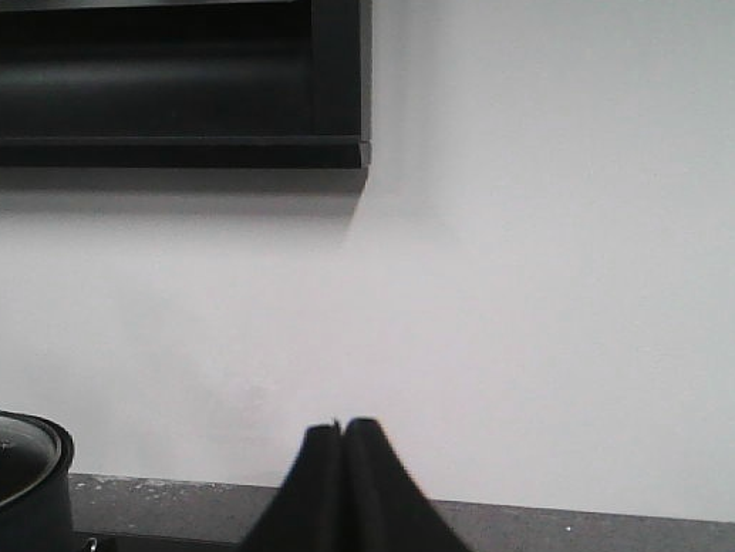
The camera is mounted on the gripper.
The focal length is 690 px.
- Is pixel x=646, y=157 more distant from the camera than 900 mm?
A. Yes
B. No
- B
- how far away is pixel x=57, y=84 from the camera in this shot
A. 395 mm
B. 567 mm
C. 814 mm
- B
- How far is pixel x=440, y=532 from where the picture was taken?
A. 50 mm
B. 79 mm
- B
